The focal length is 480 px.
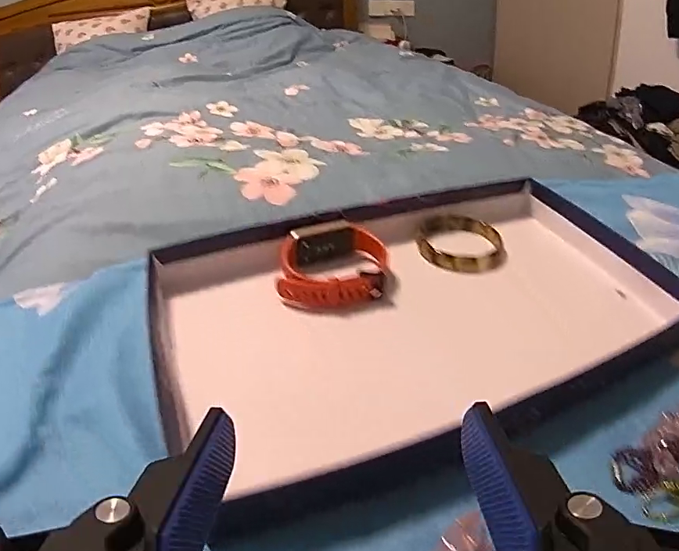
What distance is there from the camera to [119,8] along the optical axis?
1716 mm

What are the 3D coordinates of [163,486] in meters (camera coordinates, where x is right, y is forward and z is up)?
(-0.034, 0.082, -0.040)

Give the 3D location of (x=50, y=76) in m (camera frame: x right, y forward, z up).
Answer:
(-1.072, 1.445, 0.745)

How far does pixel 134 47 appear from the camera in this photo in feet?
5.216

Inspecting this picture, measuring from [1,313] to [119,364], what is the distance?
4.99 inches

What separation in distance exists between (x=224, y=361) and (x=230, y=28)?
179.1 cm

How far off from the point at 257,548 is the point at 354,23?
7.747 ft

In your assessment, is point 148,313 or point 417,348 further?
point 417,348

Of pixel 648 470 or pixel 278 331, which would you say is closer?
pixel 648 470

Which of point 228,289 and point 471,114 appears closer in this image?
point 228,289

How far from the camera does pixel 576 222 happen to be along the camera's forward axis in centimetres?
33.1

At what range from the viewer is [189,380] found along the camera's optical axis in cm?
23.6

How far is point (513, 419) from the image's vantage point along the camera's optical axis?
0.617 feet

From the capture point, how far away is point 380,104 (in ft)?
3.364

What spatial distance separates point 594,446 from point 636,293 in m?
0.141

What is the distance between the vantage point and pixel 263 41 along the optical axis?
5.323 feet

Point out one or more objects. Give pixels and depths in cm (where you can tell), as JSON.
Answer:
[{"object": "floral bed", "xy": [225, 139]}, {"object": "shallow dark-blue box tray", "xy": [616, 249], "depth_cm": 29.8}, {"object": "mottled yellow bangle", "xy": [460, 245]}, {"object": "orange watch", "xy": [333, 272]}]

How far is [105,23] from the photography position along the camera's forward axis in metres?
1.647
